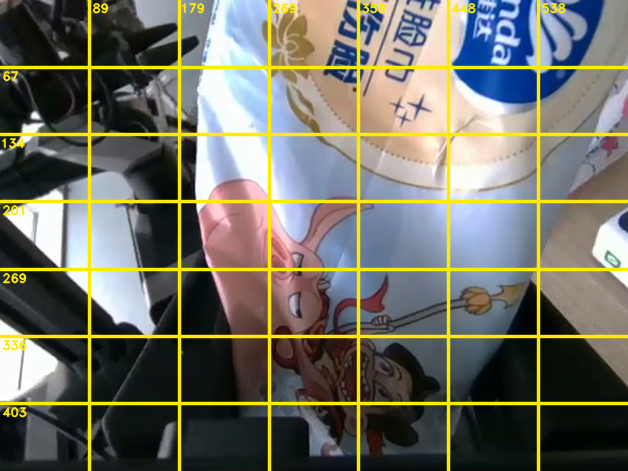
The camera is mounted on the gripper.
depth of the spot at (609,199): 0.473 metres
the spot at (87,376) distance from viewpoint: 0.355 metres
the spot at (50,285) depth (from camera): 0.297 metres
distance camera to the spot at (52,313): 0.307 metres
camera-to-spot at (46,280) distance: 0.294 metres
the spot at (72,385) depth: 0.360 metres
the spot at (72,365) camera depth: 0.349 metres
